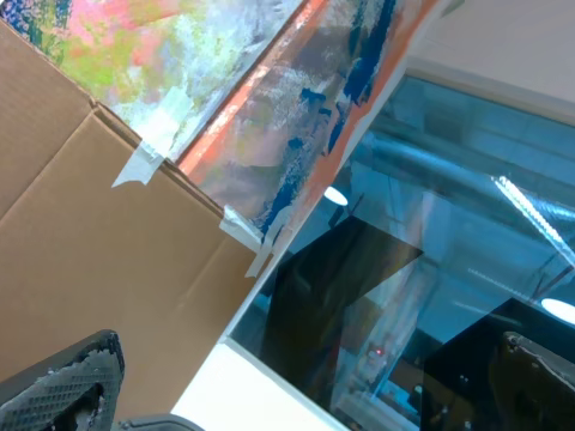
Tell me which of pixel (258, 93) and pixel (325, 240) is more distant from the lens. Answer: pixel (325, 240)
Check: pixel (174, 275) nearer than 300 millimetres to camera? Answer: no
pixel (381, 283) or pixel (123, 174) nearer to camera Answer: pixel (123, 174)
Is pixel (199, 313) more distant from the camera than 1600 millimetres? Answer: no
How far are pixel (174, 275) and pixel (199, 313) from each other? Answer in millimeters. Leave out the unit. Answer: 154
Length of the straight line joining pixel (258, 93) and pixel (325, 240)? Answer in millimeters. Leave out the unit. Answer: 457
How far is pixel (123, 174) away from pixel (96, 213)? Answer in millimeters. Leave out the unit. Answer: 63
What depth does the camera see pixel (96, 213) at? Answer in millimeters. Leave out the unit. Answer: 524
